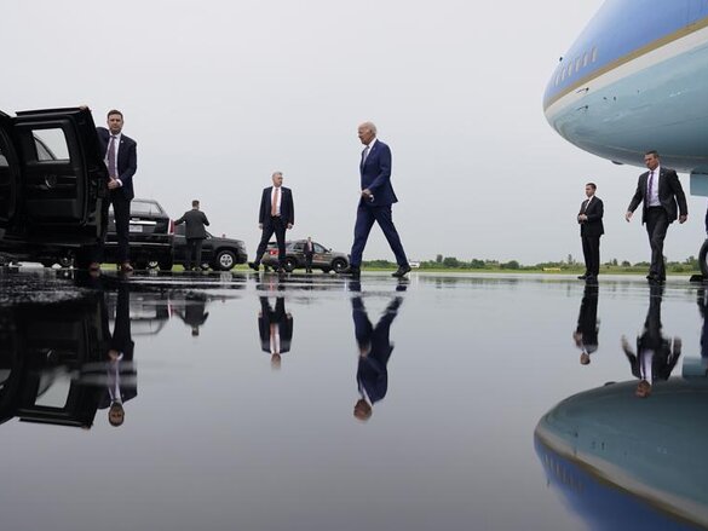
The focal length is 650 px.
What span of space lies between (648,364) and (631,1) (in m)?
11.8

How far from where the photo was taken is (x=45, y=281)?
5716 millimetres

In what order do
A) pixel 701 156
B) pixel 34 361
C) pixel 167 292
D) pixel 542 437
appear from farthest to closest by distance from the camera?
pixel 701 156 > pixel 167 292 > pixel 34 361 > pixel 542 437

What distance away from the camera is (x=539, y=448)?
1.10m

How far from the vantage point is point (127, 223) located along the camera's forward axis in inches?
316

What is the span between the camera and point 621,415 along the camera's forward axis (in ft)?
4.42

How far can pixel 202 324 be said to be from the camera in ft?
9.31

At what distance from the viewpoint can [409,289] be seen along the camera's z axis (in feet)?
20.5

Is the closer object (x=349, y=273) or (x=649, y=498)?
(x=649, y=498)

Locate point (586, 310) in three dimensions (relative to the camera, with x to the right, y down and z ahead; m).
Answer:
(1.51, 0.29, 4.25)

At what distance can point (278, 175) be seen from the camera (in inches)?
452

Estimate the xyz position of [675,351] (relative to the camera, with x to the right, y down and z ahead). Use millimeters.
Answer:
(1132, 302, 2301)

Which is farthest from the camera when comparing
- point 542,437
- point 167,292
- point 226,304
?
point 167,292

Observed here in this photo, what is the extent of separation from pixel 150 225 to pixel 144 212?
341 millimetres

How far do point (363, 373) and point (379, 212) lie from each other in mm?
6730

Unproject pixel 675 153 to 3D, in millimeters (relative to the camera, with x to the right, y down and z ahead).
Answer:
(5725, -2002, 11638)

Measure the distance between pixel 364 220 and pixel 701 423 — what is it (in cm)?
730

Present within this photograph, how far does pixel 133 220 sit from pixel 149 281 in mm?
8457

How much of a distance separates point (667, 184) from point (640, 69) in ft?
8.05

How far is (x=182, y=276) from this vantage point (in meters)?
9.38

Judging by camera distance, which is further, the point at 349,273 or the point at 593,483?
the point at 349,273

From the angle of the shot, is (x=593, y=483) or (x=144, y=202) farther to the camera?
(x=144, y=202)

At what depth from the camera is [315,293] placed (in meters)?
5.32
